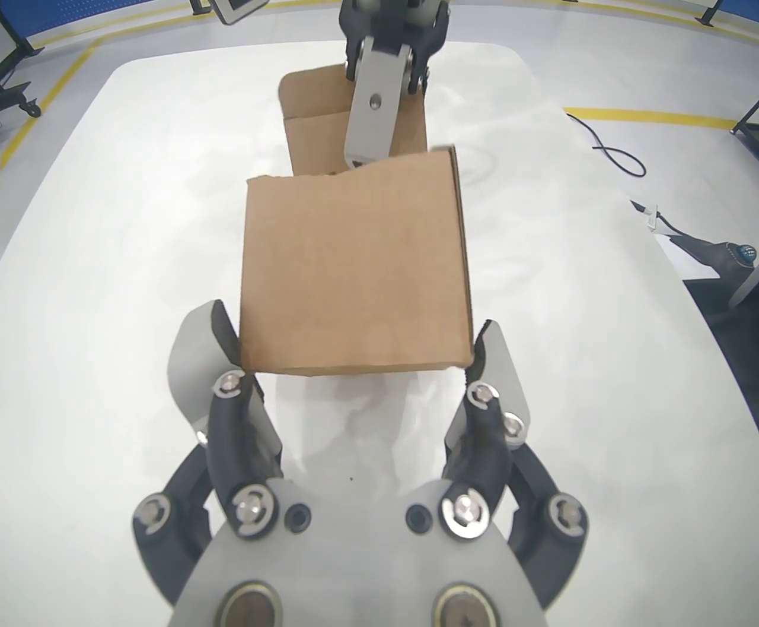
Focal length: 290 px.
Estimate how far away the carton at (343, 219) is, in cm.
11.1
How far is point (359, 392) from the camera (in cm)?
17.9
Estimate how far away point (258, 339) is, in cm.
10.3
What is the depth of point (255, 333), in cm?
10.3
